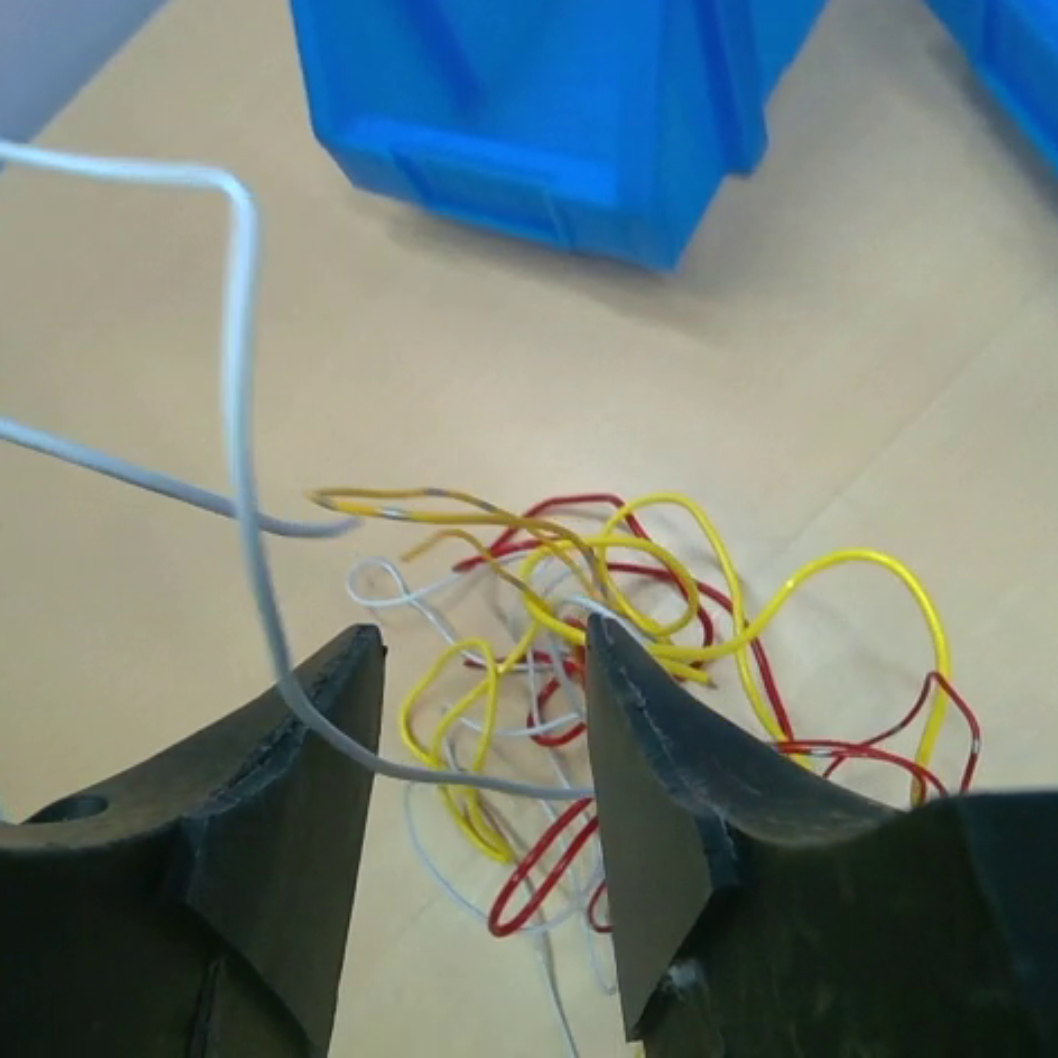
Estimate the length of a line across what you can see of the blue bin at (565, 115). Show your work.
Actual span ≈ 16.4 cm
Opposite edges: (314, 125), (763, 125)
Apparent span = 763 - 314 = 449 px
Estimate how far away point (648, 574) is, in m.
0.287
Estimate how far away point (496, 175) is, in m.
0.302
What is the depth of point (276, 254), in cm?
40.7
